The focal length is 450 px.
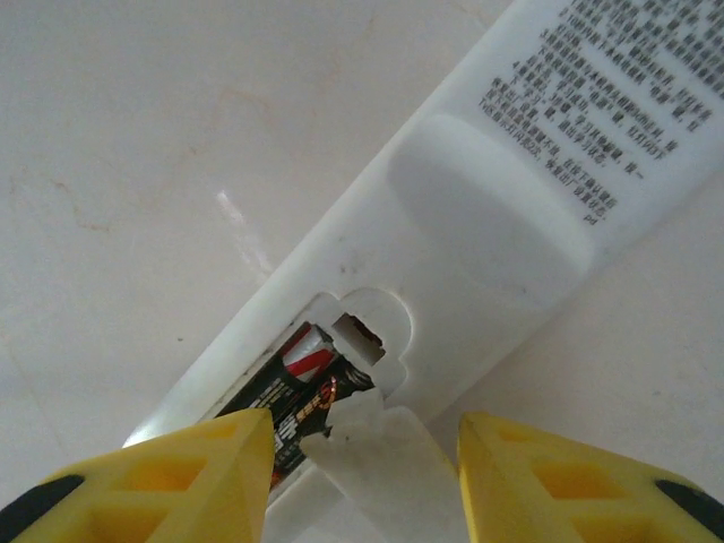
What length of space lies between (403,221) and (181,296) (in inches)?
2.73

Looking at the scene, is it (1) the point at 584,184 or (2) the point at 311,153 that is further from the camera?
(2) the point at 311,153

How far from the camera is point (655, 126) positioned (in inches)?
2.97

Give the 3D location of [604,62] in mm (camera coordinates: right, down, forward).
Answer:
(42, -36, 76)

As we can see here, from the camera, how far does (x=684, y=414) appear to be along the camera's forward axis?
9.7 centimetres

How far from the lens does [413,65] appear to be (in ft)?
0.328

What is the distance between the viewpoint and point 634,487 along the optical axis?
0.202 ft

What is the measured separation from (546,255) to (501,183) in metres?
0.016

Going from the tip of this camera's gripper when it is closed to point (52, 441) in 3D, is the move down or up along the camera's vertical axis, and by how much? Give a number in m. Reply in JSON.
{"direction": "down", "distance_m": 0.021}

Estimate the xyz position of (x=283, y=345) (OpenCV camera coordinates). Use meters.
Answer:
(-0.017, 0.016, 0.097)

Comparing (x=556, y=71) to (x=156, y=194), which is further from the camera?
(x=156, y=194)

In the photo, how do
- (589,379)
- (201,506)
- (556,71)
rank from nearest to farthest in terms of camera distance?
(201,506) → (556,71) → (589,379)

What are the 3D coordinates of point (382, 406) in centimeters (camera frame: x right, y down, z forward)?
(0.5, 2.8, 9.4)

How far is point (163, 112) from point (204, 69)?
1.6 cm

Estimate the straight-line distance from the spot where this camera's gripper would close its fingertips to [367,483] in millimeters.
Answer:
13

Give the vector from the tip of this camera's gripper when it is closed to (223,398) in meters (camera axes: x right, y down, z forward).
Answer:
(-0.033, -0.004, 0.008)

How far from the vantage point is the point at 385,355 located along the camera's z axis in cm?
9.2

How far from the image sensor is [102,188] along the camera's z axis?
123 millimetres

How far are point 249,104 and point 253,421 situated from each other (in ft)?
0.246

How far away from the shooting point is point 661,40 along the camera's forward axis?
2.91 inches

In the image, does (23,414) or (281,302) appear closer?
(281,302)

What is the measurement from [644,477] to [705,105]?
0.061 m

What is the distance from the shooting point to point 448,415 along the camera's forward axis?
10.9 cm

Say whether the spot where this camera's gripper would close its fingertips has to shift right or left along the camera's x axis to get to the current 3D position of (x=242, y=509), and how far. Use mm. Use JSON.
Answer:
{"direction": "left", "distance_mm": 21}

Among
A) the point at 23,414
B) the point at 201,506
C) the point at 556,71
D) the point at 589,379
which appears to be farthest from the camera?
the point at 23,414

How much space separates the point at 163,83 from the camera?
0.376 feet

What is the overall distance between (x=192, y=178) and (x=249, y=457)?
7.4 cm
